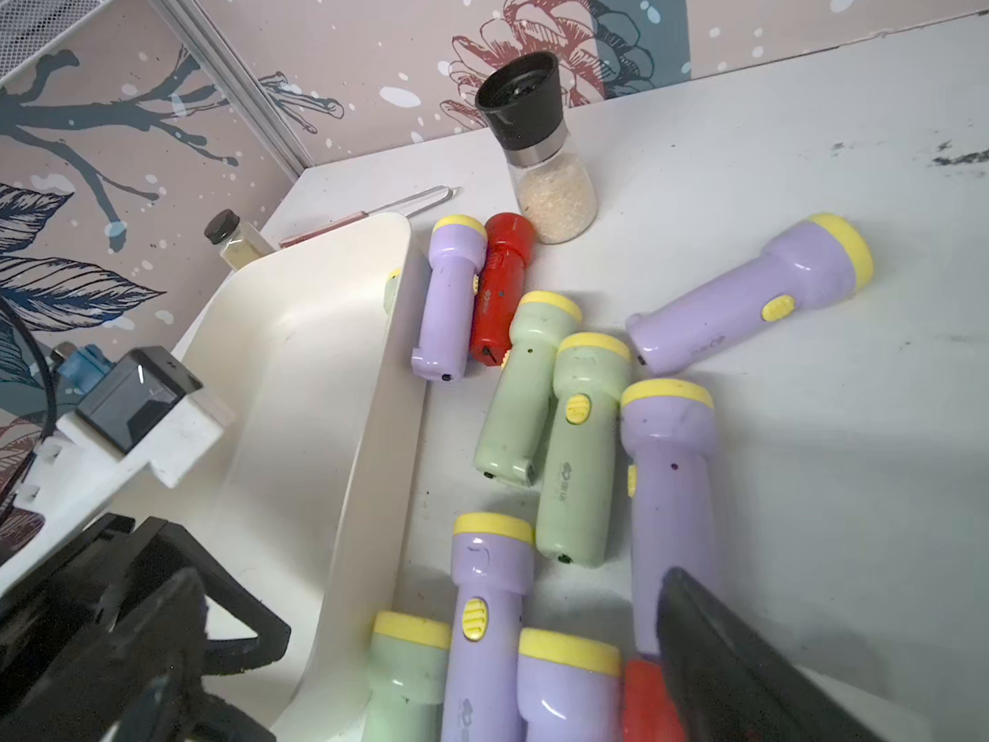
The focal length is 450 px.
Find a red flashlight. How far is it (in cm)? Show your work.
Location: (509, 229)
Edge pixels: (492, 365), (513, 213)
Apparent size = √((513 - 492)² + (365 - 213)²) = 153 px
Physical size ≈ 12.4 cm
Depth = focal length × physical size / apparent size = 450 × 12.4 / 153 = 36.5 cm
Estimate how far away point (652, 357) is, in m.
0.269
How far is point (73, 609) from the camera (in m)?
0.164
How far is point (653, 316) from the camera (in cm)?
27.7
